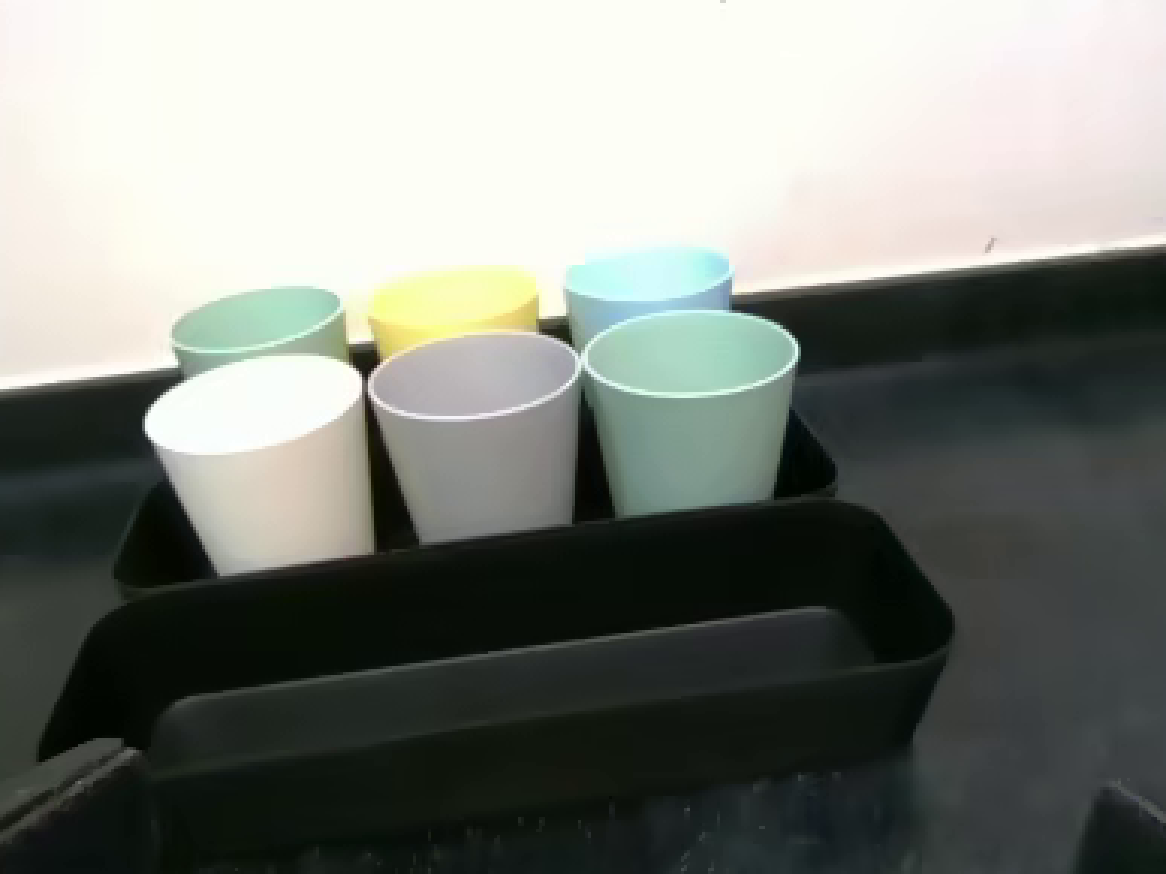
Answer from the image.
How far is the yellow cup at [435, 305] from where the picture was taken in cm? That's 43.0 cm.
How far is the blue cup at [607, 296] from where the picture was taken in cm? That's 40.0 cm.
How far is the black tray at [607, 649] from where the picture was taken in cm? That's 34.3 cm.
How far is the white cup at [266, 501] from where the picture was taken in cm? That's 33.5 cm.
